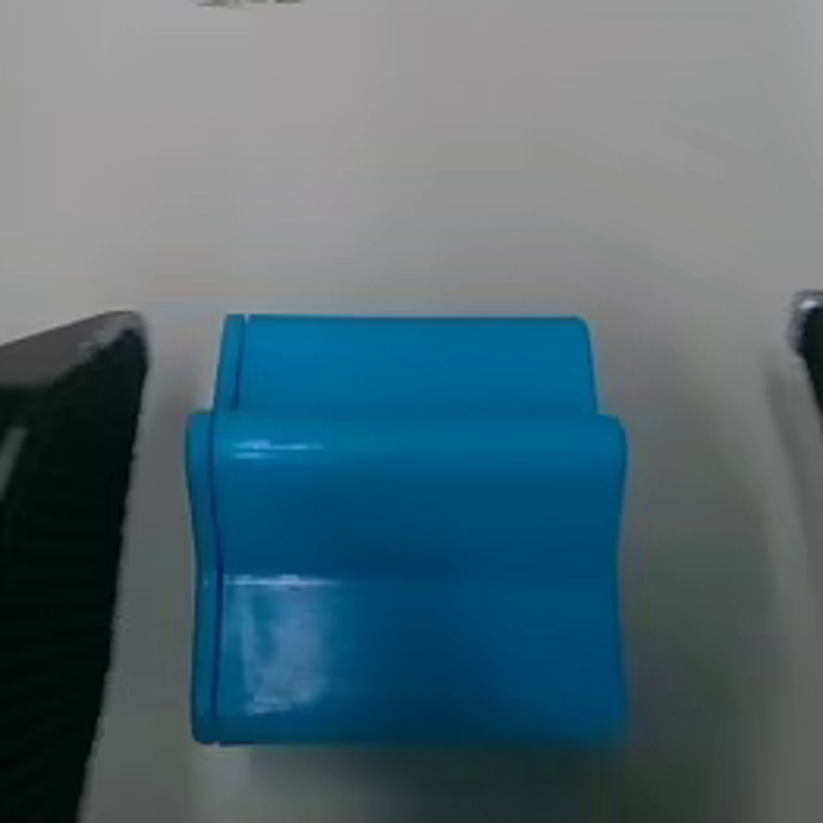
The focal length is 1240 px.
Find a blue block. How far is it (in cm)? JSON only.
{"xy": [406, 482], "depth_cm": 8.5}
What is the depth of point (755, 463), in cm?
10.9
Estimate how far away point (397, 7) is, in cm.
14.3
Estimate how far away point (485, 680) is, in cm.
8.6
